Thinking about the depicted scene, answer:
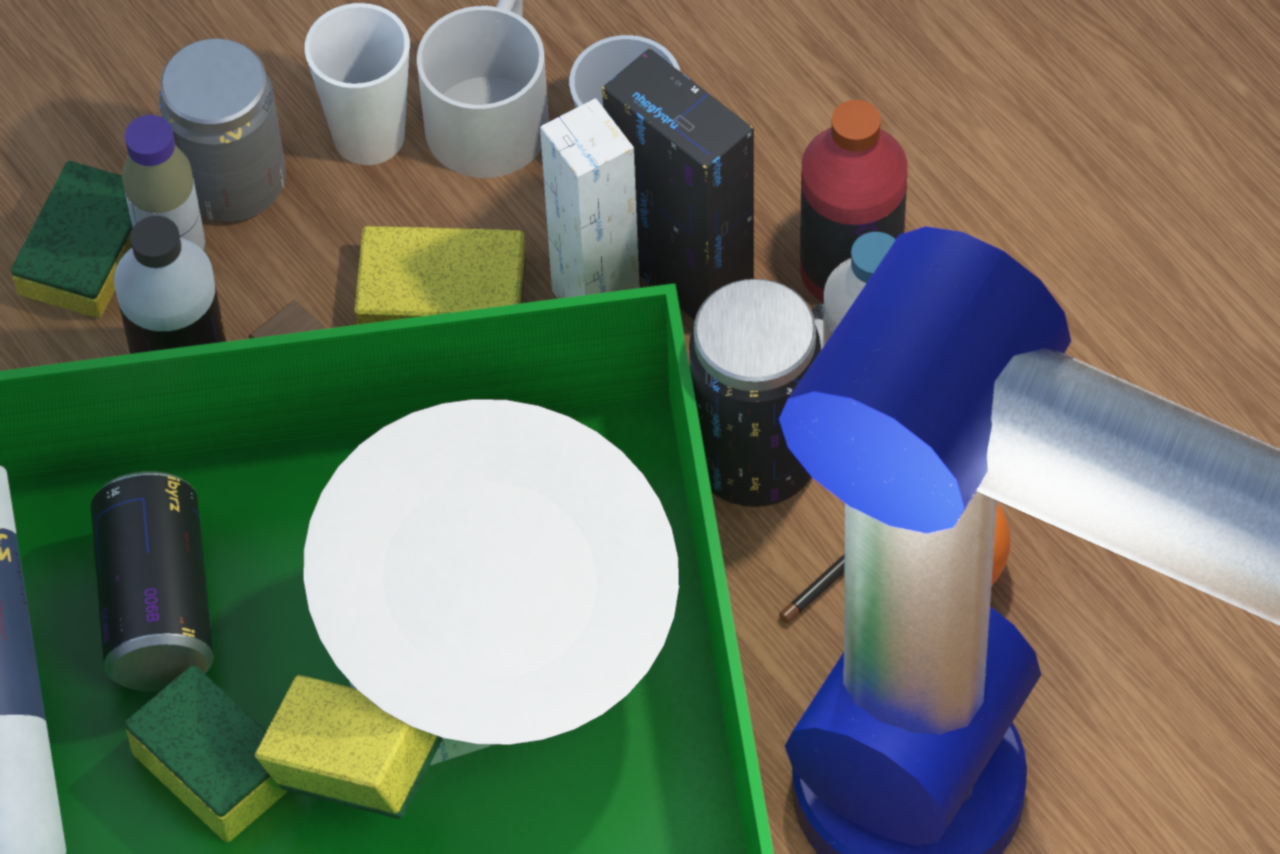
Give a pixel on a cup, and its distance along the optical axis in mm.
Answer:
[361,79], 2822 mm

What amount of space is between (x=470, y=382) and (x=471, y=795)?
268 millimetres

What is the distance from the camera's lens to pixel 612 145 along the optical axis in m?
2.604

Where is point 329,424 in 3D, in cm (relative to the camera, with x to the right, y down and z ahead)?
(-19.5, -0.2, 269.5)

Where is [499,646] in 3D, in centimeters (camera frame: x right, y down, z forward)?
(-8.3, 12.9, 252.9)

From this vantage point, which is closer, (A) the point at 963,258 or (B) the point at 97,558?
(A) the point at 963,258

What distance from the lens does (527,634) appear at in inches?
99.76

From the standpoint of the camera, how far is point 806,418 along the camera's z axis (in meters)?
2.160

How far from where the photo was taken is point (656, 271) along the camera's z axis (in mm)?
2748

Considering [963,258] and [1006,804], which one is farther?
[1006,804]

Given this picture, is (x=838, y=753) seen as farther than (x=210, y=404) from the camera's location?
No

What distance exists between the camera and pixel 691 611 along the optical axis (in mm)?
2639

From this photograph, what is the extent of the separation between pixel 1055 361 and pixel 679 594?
0.537 m

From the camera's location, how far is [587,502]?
8.431ft

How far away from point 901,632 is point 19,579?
0.552 metres

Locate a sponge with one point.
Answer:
[76, 242]

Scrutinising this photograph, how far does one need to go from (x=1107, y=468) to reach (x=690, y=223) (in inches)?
22.85

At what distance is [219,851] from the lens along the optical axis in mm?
2561

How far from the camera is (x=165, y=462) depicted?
270.4 centimetres
